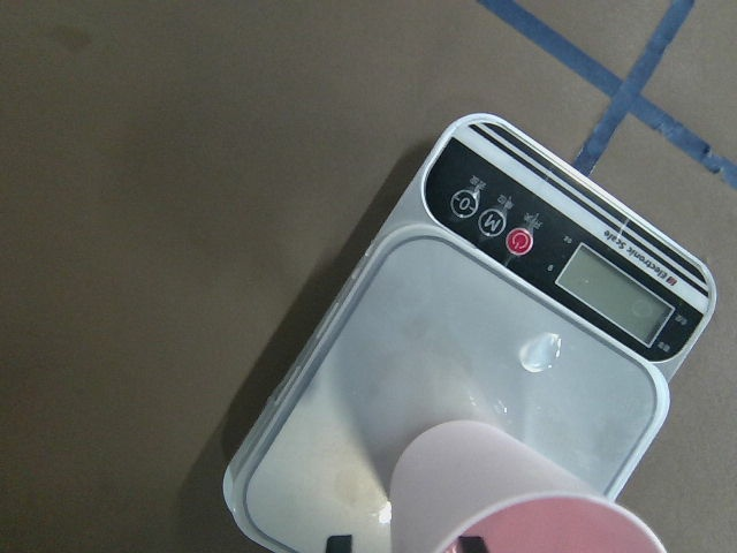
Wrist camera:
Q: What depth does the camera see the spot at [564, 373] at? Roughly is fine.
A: 22 cm
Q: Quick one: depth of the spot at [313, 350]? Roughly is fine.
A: 21 cm
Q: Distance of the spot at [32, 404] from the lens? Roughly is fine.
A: 24 cm
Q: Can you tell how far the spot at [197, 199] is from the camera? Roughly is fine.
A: 24 cm
